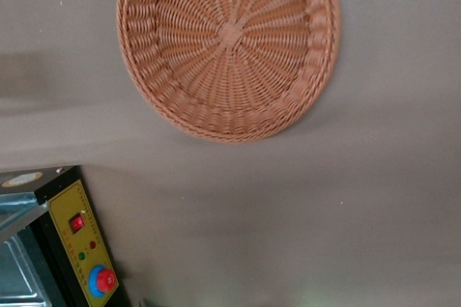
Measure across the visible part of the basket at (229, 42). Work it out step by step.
Actual size: about 28.8 cm
Edges: (123, 52), (336, 52)
Size in pixels = 336 - 123 = 213 px
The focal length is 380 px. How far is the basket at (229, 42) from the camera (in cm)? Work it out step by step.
Distance from the camera = focal length * actual size / size in pixels = 380 * 28.8 / 213 = 51.4 cm
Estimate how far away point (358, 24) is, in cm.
51.3
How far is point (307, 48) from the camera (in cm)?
52.2
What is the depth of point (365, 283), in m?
0.70
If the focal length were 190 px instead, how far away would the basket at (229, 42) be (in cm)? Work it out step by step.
Distance from the camera = focal length * actual size / size in pixels = 190 * 28.8 / 213 = 25.7 cm
